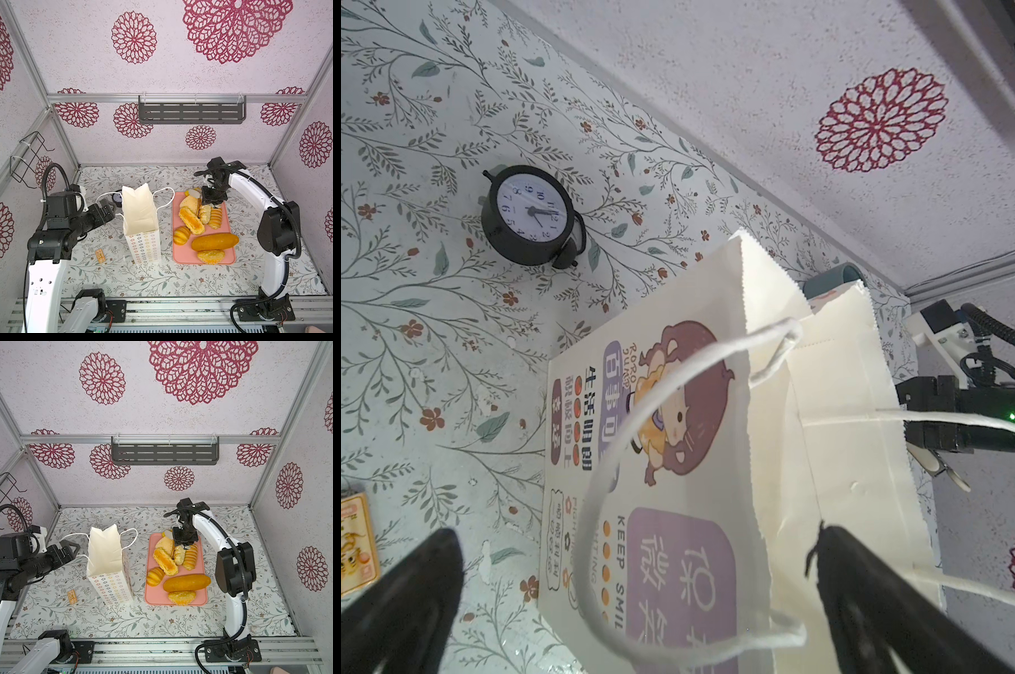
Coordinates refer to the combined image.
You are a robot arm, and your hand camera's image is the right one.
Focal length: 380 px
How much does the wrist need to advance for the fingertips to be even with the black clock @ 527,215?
32.4 centimetres.
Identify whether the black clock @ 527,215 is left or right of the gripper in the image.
Left.
